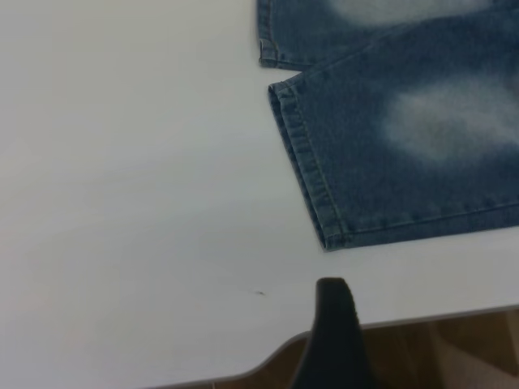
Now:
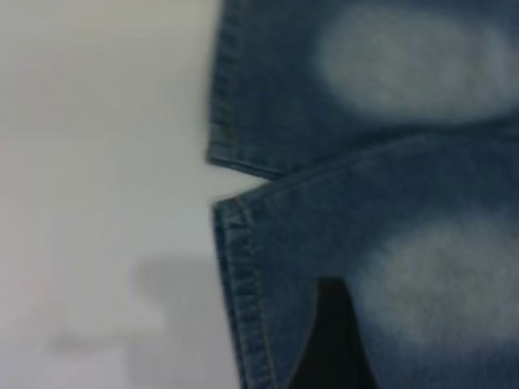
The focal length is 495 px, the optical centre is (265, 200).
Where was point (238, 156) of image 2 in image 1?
[282, 59]
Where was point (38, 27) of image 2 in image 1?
[153, 16]
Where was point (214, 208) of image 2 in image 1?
[269, 88]
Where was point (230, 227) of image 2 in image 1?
[282, 96]
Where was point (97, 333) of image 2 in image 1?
[207, 156]
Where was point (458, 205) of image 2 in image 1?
[433, 66]
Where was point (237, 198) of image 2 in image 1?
[284, 81]
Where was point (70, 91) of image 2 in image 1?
[175, 42]
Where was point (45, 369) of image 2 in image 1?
[178, 176]
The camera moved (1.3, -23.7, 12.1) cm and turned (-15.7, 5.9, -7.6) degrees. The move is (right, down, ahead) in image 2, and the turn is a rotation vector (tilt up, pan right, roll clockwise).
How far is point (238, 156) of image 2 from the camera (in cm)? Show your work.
Same point in image 1: (282, 59)
Lens distortion: small
Without the rotation = (282, 59) rotated by (15.7, -5.9, 7.6) degrees = (260, -104)
Parallax in y = -104 - 156 = -260 px
Pixels from centre = -104 - 200 = -304 px
Depth = (focal length · move down - pixels from centre · move ahead) / parallax = (495 · (-23.7) - (-304) · 12.1) / (-260) = (-11731.5 - (-3678.4)) / (-260) = -8053.1 / (-260) = 31.0 cm
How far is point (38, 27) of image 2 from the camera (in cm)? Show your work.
Same point in image 1: (153, 16)
Lens distortion: small
Without the rotation = (153, 16) rotated by (15.7, -5.9, 7.6) degrees = (115, -190)
Parallax in y = -190 - 27 = -217 px
Pixels from centre = -190 - 200 = -390 px
Depth = (focal length · move down - pixels from centre · move ahead) / parallax = (495 · (-23.7) - (-390) · 12.1) / (-217) = (-11731.5 - (-4719)) / (-217) = -7012.5 / (-217) = 32.3 cm
